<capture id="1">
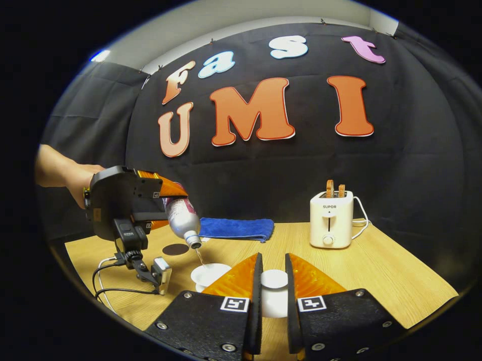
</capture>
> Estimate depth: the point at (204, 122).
Around 694mm.
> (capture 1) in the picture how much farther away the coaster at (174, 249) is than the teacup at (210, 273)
By about 207mm.
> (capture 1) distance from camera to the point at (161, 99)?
Roughly 832mm from the viewpoint.
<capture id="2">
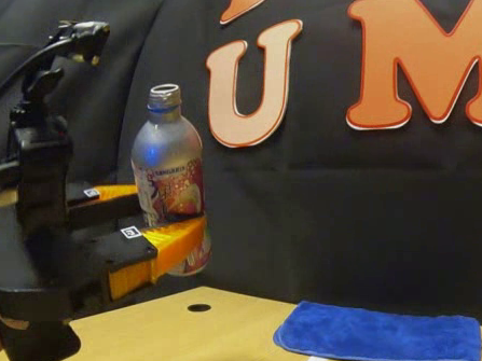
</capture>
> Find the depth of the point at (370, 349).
Maybe 413mm.
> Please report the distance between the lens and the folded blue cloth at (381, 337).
It's roughly 437mm from the lens.
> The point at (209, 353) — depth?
Around 491mm.
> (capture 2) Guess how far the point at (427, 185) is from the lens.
That's 484mm.
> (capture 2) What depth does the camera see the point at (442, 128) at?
Somewhere near 463mm.
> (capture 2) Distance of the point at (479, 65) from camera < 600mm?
yes
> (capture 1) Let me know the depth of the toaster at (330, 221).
The camera is 341mm from the toaster at (330, 221).
